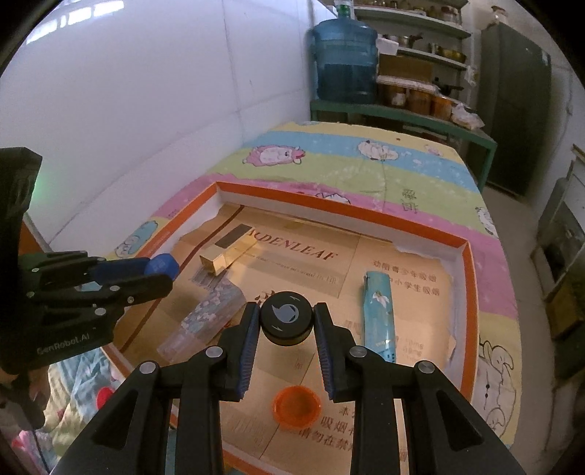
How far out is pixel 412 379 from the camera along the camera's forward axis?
0.062 m

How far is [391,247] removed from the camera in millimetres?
211

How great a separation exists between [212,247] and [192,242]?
53mm

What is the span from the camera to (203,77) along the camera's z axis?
11.97 inches

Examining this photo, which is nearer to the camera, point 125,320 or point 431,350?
point 431,350

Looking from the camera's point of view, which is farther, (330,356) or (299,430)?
(299,430)

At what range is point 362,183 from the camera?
0.304 metres

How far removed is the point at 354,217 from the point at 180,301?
0.610ft

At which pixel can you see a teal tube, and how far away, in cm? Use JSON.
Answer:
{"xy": [378, 311], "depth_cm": 15.1}

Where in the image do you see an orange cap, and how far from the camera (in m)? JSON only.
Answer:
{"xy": [296, 406], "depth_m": 0.118}

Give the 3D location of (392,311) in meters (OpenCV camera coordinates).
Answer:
(0.078, 0.046, 0.152)

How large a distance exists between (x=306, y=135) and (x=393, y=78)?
1.989ft

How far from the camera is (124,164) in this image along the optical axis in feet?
0.783

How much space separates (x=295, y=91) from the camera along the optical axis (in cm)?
64.6

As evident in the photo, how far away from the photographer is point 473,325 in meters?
0.117

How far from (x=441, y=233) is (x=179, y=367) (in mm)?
227

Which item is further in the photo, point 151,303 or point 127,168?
point 127,168

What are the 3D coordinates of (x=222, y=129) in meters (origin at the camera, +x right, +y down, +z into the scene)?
(-0.136, -0.247, 0.402)

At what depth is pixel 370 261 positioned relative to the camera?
0.201m

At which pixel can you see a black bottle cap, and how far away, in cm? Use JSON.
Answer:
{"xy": [286, 317], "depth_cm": 11.5}
